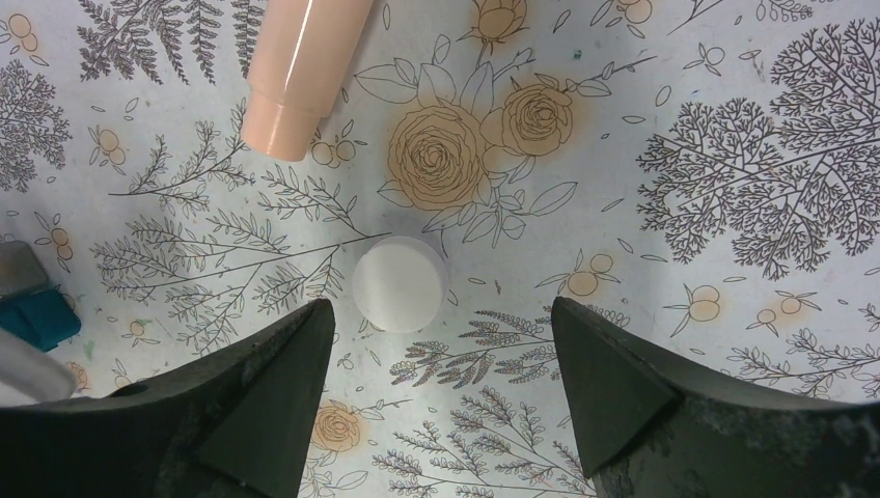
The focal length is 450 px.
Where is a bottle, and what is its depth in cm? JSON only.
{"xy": [309, 33], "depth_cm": 14.7}
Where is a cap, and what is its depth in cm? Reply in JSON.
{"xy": [279, 127], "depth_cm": 16.0}
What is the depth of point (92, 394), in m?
0.25
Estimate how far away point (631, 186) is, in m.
0.17
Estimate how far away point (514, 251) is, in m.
0.18
